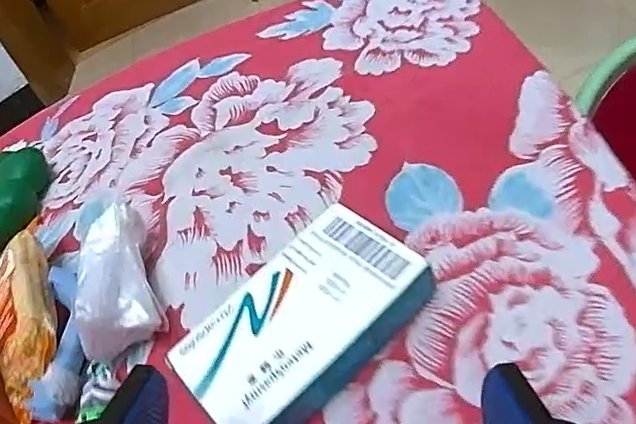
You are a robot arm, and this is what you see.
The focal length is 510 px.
The box at pixel (263,363) width?
52 mm
What's the biggest dimension of the box at pixel (263,363)?
88 mm
How far does the box at pixel (263,363) lie from the point of view of this shot?
164 mm
